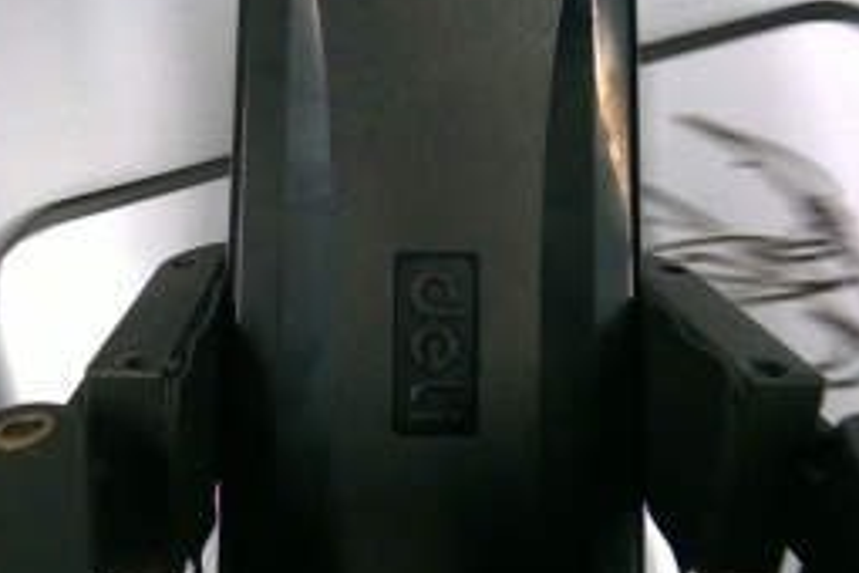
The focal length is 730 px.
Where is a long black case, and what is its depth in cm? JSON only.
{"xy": [429, 507], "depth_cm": 7.5}
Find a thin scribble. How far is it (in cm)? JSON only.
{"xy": [806, 267], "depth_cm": 11.6}
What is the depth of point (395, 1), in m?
0.079
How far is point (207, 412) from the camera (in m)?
0.072
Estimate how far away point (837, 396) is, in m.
0.114
